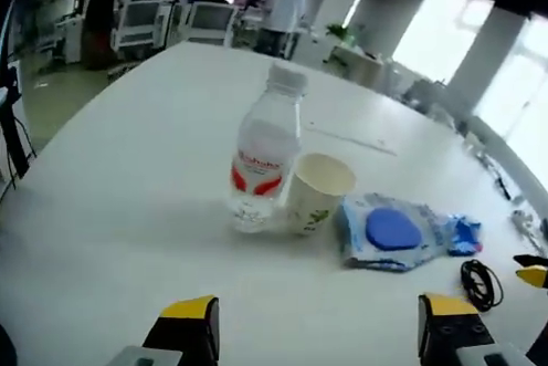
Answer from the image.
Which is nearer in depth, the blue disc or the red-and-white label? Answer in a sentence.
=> Between the blue disc and the red-and-white label, the one closer to the camera is the red-and-white label.
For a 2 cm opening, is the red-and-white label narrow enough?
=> no
